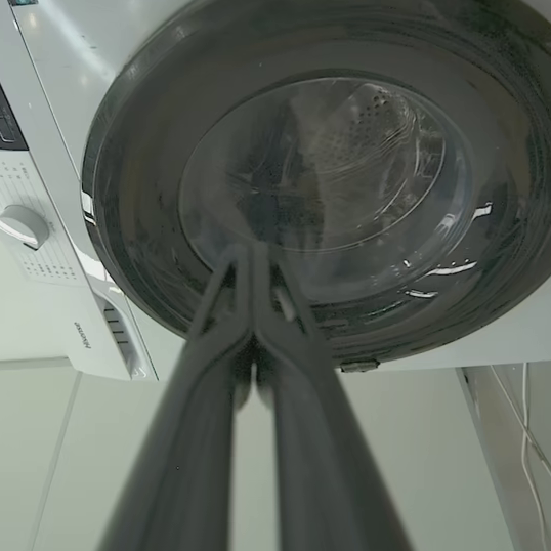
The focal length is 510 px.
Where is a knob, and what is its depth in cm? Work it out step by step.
Position in the image: (22, 225)
Edge pixels: (2, 212), (47, 239)
Size in the image = √((47 − 2)² + (239 − 212)²) = 52 px
True size ≈ 5.4 cm
Depth = focal length × true size ÷ size in the image = 510 × 5.4 ÷ 52 = 53.0 cm
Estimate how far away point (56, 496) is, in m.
1.38
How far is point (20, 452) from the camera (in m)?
1.49
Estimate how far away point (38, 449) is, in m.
1.49
